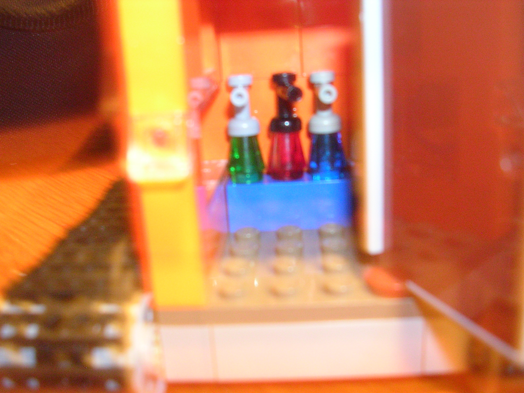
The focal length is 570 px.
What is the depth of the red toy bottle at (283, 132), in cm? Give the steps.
Edges: (290, 73), (285, 180)
Real span ≈ 2.1 cm
Span in the image = √((290 − 285)² + (180 − 73)²) = 107 px
Distance = focal length × real span / span in the image = 570 × 2.1 / 107 = 11.2 cm
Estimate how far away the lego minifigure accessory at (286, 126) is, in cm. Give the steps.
Edges: (290, 72), (285, 180)
Real span ≈ 2.1 cm
Span in the image = √((290 − 285)² + (180 − 72)²) = 108 px
Distance = focal length × real span / span in the image = 570 × 2.1 / 108 = 11.1 cm
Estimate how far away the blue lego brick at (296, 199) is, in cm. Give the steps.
Edges: (226, 205), (351, 199)
Real span ≈ 2.6 cm
Span in the image = √((351 − 226)² + (205 − 199)²) = 125 px
Distance = focal length × real span / span in the image = 570 × 2.6 / 125 = 11.9 cm
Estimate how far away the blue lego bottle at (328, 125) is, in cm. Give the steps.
Edges: (314, 72), (330, 179)
Real span ≈ 2.1 cm
Span in the image = √((330 − 314)² + (179 − 72)²) = 108 px
Distance = focal length × real span / span in the image = 570 × 2.1 / 108 = 11.1 cm
